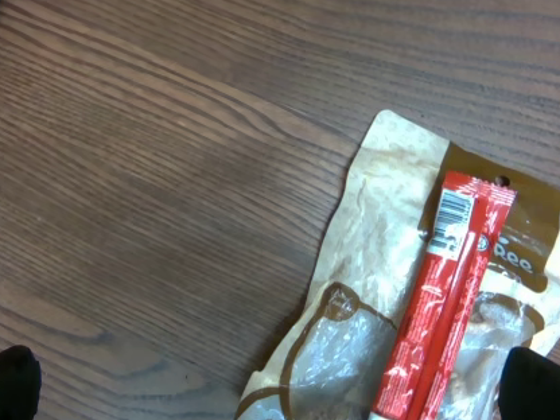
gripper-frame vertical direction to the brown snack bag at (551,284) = down
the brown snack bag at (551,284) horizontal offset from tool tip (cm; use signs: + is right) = +15
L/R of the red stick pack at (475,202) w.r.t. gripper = right
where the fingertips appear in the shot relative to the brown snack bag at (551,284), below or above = below
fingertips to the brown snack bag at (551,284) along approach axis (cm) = 12
